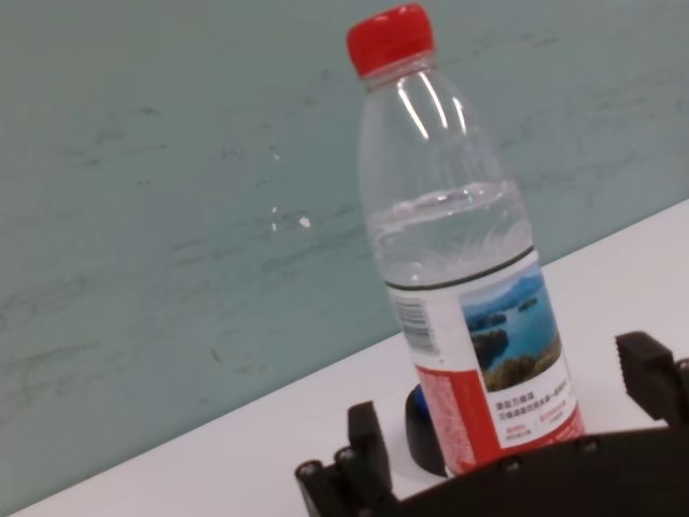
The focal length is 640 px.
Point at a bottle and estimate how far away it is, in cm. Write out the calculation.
Position in the image: (463, 270)
Edge pixels: (373, 258), (524, 210)
Span in pixels = √((524 - 373)² + (258 - 210)²) = 158 px
Actual span ≈ 6.2 cm
Depth = focal length × actual span / span in pixels = 640 × 6.2 / 158 = 25.1 cm
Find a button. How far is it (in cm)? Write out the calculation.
Position in the image: (422, 425)
Edge pixels: (407, 396), (432, 473)
Span in pixels = √((432 - 407)² + (473 - 396)²) = 81 px
Actual span ≈ 4.5 cm
Depth = focal length × actual span / span in pixels = 640 × 4.5 / 81 = 35.6 cm
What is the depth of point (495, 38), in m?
0.598
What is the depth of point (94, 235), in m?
0.475
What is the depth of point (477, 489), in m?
0.138
